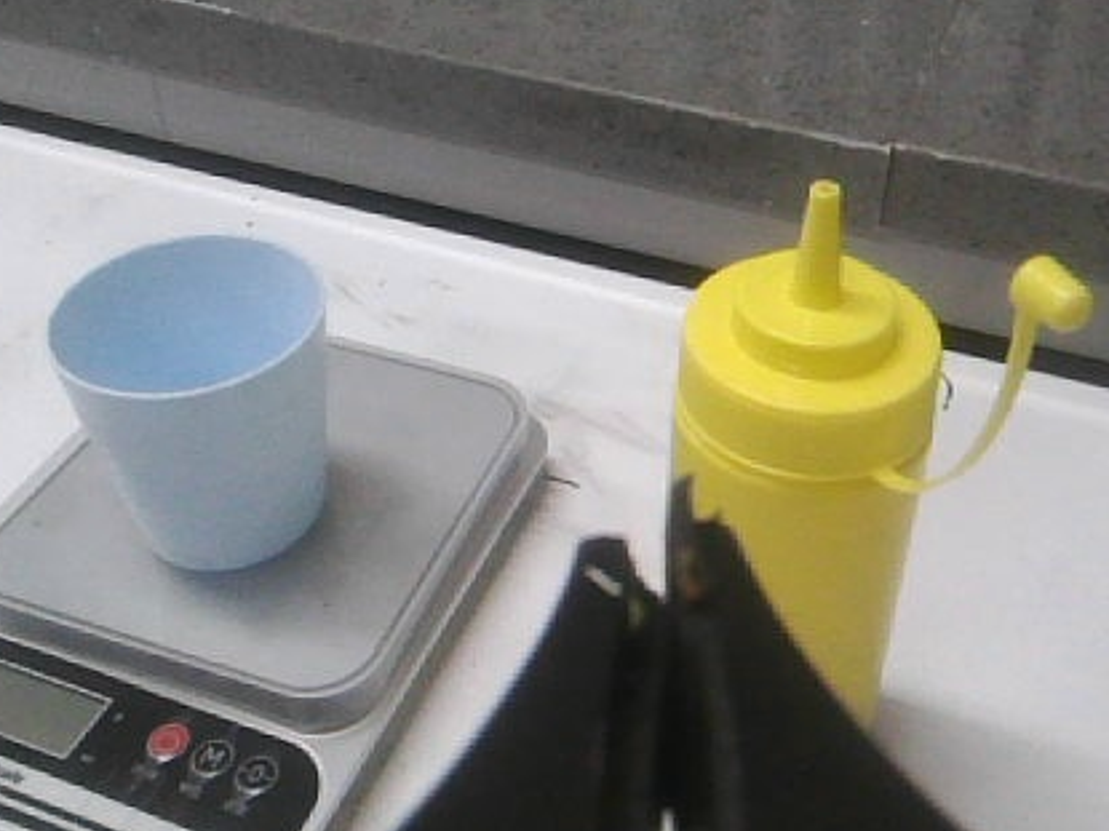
Cropping in from just one edge, from which edge, bottom or top, would the bottle at x=808, y=466 survive longer than the strap at x=1024, y=332?
top
Which side of the cup at x=196, y=399, left or right in the camera view, faces away from the strap at x=1024, y=332?
left
If the strap at x=1024, y=332's image x-coordinate (increasing rightward) were mistakenly reported using the bottle at x=808, y=466's, would the value be too small or too large?
too small
A person stands opposite the camera, facing it. Is 'reach left from the cup at x=196, y=399' the right advice for getting the bottle at x=808, y=466?
yes
Sweeping upward from the bottom border of the picture, would the bottle at x=808, y=466 be reached after the strap at x=1024, y=332?
no
